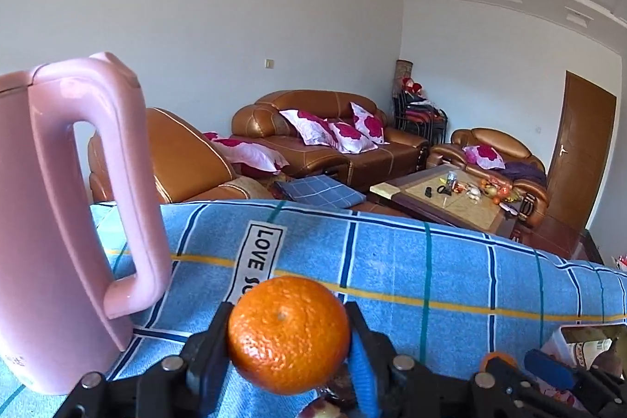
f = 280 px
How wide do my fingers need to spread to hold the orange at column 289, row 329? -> around 4 centimetres
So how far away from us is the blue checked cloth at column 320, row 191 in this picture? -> around 132 centimetres
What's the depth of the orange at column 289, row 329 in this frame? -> around 9 centimetres
